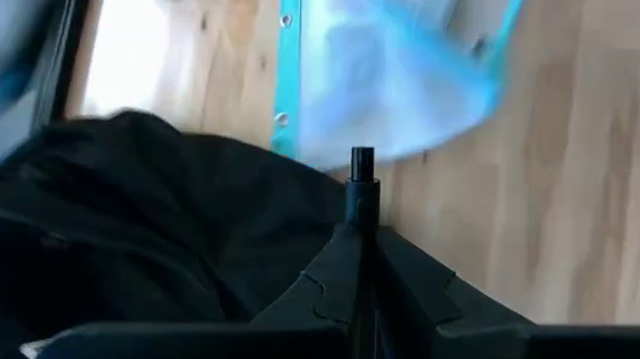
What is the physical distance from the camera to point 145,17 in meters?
0.49

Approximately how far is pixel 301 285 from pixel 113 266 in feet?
1.17

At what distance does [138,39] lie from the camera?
0.49 m

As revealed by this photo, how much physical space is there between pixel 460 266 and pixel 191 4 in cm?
41.3

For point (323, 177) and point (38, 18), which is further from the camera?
point (38, 18)

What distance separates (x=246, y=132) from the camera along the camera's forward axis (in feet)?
1.36

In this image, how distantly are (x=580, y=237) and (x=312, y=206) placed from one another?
0.21 m

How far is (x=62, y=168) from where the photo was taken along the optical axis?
1.300 ft

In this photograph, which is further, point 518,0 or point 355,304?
point 518,0

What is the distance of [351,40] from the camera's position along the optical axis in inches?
14.97

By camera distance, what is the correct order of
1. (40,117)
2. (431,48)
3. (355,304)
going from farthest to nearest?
(40,117)
(431,48)
(355,304)

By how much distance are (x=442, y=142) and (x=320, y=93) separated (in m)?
0.13

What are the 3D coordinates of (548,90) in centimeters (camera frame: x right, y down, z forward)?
(18.6, -7.3, 31.1)

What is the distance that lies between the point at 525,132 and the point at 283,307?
1.025 feet

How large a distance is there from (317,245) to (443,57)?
0.655ft

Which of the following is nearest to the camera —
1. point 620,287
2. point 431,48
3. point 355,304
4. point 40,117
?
point 355,304

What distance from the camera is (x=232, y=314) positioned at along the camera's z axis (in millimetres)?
335

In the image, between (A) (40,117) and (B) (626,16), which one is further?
(A) (40,117)

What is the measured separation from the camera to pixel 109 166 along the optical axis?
14.91 inches

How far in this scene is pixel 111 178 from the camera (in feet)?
1.24

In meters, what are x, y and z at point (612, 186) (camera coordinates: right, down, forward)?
(0.221, 0.006, 0.287)

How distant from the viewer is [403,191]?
34.6cm

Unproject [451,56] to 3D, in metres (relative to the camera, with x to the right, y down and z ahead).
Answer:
(0.117, -0.110, 0.342)
